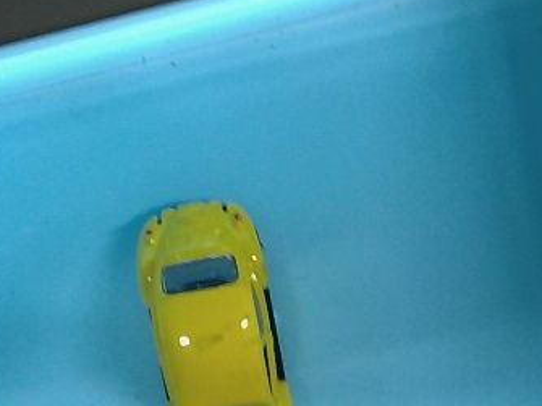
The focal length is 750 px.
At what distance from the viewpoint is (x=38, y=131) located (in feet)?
0.904

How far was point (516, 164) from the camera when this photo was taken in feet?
0.965

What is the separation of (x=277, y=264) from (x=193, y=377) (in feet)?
0.193

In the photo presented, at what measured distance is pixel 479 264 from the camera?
30.1 cm

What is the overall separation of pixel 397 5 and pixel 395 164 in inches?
2.34

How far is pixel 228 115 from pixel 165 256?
0.193ft

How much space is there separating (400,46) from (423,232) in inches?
2.82

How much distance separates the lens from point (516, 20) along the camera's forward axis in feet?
0.929

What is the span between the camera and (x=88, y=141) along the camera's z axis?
27.8 cm

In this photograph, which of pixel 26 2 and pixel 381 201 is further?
pixel 381 201

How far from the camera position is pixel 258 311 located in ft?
0.858

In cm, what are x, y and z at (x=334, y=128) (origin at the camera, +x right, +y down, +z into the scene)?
(2.4, -2.8, 28.5)

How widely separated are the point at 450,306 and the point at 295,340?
61 mm

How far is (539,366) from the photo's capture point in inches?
12.23

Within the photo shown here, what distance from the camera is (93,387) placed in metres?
0.296

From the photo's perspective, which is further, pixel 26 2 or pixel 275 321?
pixel 275 321

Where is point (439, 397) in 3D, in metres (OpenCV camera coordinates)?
(0.065, 0.075, 0.309)

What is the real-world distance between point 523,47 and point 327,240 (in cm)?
10.3

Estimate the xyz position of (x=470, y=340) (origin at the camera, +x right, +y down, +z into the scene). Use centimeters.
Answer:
(7.7, 5.3, 30.6)

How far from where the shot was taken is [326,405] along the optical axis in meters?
0.306
